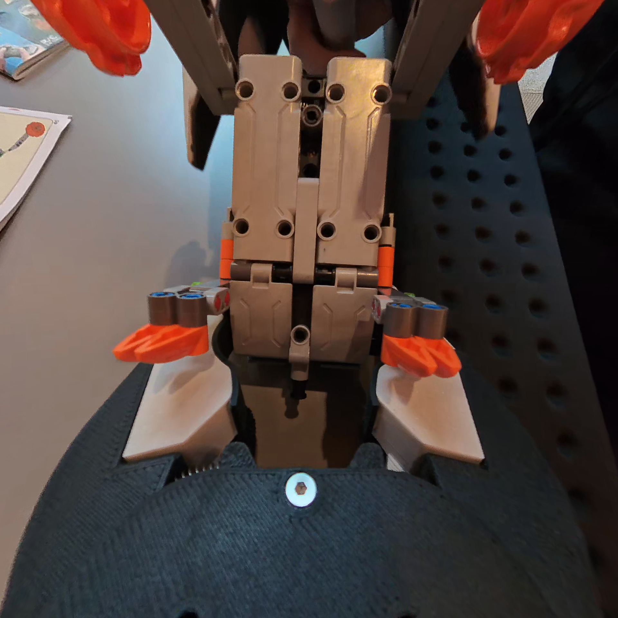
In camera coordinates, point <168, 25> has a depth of 2.9 inches.
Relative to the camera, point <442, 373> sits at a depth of 2.4 inches.
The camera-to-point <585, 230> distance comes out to 7.6 inches.
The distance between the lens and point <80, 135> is 7.6 inches.
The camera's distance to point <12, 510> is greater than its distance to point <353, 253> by 1.0 inches.
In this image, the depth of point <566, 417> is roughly 4.8 inches.
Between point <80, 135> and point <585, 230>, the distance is 15.0 inches.
